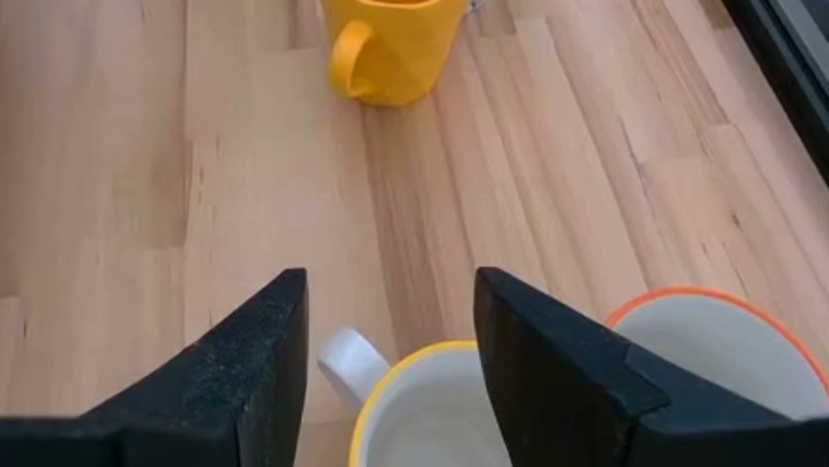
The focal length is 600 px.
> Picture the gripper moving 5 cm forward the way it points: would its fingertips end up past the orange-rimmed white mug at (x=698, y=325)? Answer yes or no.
no
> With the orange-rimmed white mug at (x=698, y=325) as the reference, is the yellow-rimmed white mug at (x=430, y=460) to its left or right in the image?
left
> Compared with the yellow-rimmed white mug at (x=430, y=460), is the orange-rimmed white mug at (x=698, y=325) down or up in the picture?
up
